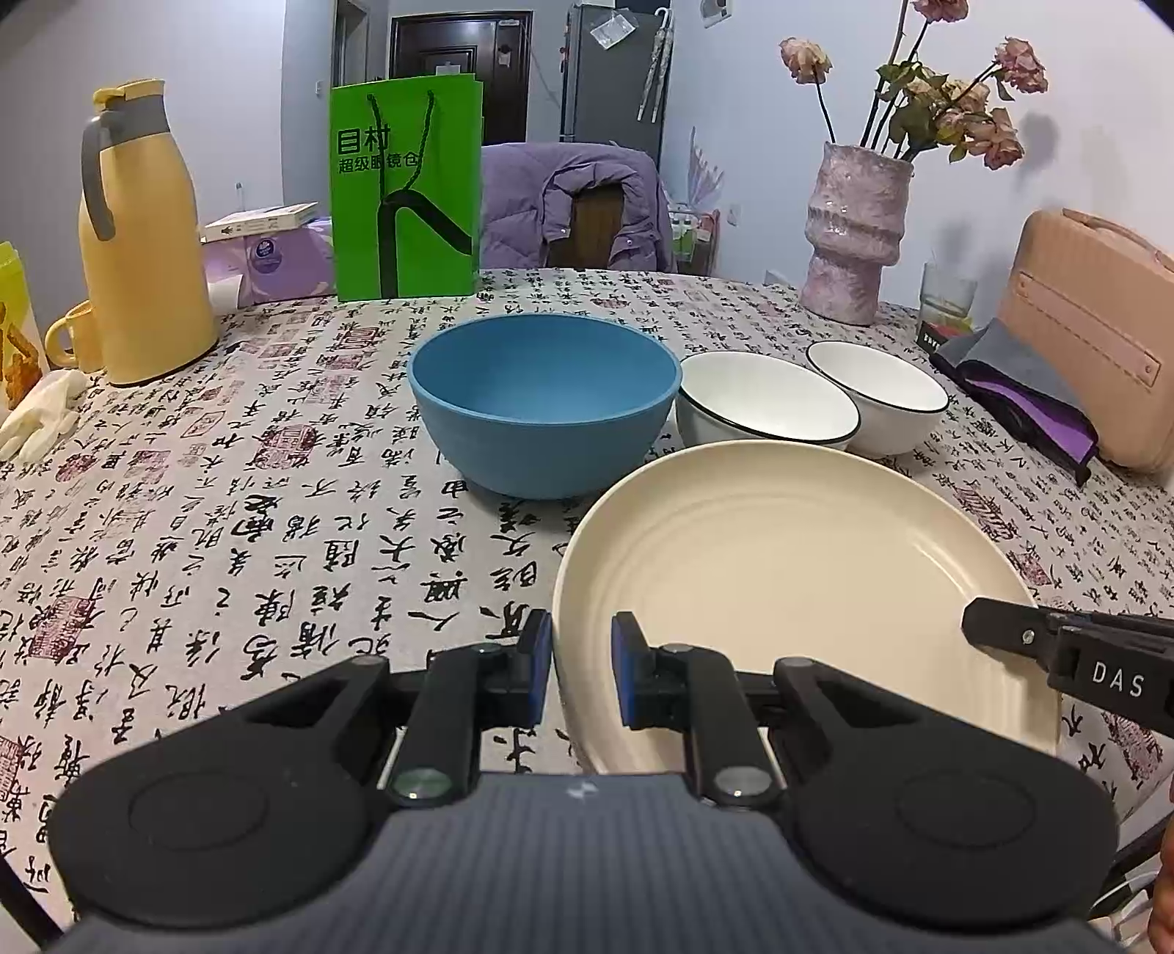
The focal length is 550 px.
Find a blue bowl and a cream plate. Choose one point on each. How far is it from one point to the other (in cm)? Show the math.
Blue bowl: at (519, 372), depth: about 35.9 cm
Cream plate: at (760, 551), depth: about 22.4 cm
Gap across the image: about 15.7 cm
Depth gap = 35.9 - 22.4 = 13.5 cm
Total distance = sqrt(gap across the image^2 + depth gap^2) = sqrt(15.7^2 + 13.5^2) = 20.7 cm
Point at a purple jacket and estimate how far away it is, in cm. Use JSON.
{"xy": [532, 183], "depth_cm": 115.2}
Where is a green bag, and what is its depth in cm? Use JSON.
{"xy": [405, 140], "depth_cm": 50.6}
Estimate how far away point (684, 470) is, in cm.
22.9
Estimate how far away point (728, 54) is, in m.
1.663
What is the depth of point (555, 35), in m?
3.509
